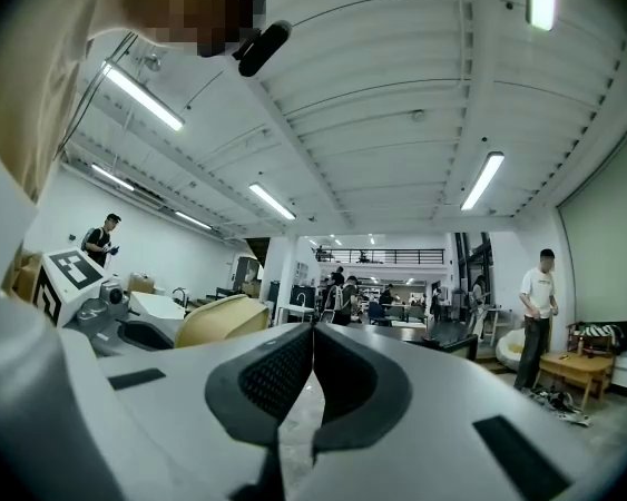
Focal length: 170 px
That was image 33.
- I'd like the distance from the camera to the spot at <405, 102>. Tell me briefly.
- Approximately 1.13 m.
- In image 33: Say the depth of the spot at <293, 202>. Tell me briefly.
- It's about 3.41 m away.
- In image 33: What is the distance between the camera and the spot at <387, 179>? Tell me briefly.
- Looks like 2.30 m.
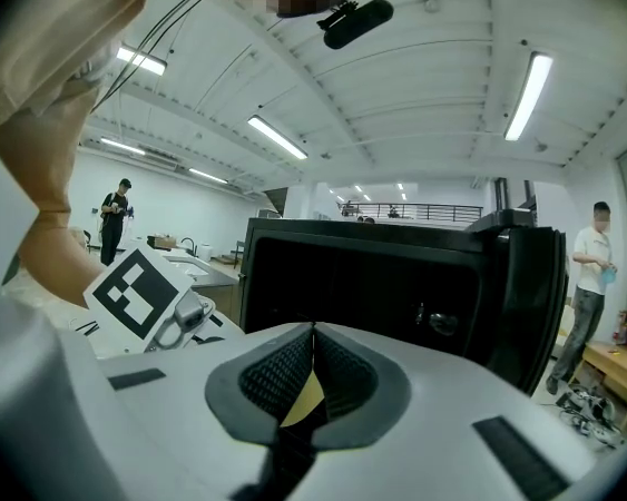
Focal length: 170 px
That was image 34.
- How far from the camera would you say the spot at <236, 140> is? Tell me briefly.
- That's 2.85 m.
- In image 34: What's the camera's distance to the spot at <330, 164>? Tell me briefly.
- Approximately 3.74 m.
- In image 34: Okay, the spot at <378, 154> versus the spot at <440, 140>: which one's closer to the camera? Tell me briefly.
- The nearer one is the spot at <440, 140>.
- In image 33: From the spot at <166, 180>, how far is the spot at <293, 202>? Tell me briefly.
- 3.05 m or so.
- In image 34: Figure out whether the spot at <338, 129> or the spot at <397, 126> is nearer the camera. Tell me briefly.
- Pretty sure it's the spot at <397, 126>.
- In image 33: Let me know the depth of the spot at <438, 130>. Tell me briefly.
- 1.30 m or so.
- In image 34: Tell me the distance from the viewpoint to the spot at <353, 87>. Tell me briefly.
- Its depth is about 1.52 m.
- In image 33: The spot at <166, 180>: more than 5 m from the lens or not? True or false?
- False.
